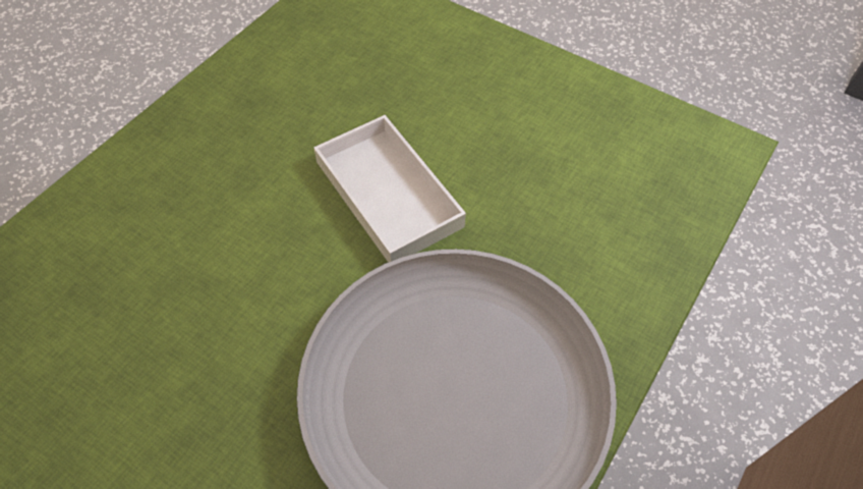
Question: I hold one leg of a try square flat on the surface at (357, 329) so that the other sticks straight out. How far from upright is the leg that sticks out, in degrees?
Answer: ~24°.

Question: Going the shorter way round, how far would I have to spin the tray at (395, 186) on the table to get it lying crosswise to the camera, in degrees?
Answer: ~57°.

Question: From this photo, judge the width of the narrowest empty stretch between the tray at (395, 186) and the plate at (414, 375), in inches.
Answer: ~0.5 in.

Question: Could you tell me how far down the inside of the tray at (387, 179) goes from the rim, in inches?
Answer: ~0.7 in.

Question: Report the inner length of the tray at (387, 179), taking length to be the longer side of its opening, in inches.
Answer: ~5.2 in.

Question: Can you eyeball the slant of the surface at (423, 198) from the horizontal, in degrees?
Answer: ~0°.

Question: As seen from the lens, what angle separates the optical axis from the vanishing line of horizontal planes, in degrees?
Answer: ~56°.

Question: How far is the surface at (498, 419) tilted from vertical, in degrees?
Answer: ~90°.

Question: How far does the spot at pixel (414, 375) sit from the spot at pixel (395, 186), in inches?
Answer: ~7.4 in.

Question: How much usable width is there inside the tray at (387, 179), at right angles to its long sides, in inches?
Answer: ~2.8 in.

